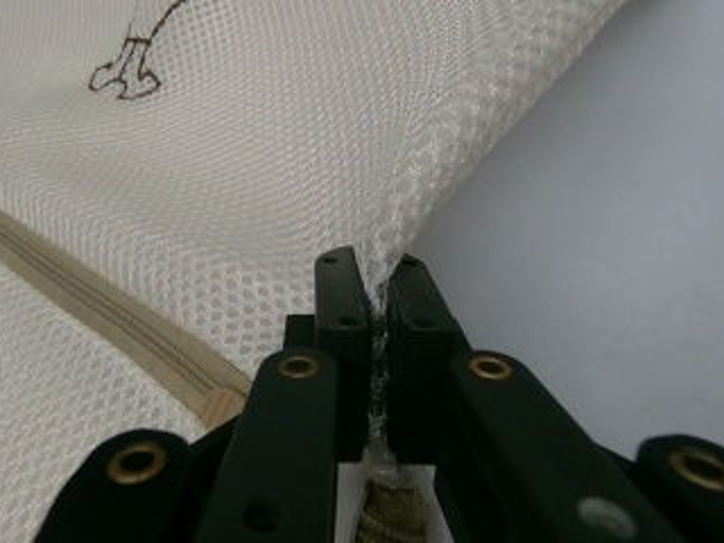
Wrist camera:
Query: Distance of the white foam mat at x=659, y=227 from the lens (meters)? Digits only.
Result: 0.14
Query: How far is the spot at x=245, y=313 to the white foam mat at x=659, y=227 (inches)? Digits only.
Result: 5
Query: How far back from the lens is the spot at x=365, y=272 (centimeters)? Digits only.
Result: 10
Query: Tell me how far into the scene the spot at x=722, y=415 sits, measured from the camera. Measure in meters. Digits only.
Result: 0.11
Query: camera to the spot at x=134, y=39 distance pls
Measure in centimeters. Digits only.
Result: 21
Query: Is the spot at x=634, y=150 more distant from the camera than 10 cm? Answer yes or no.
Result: Yes
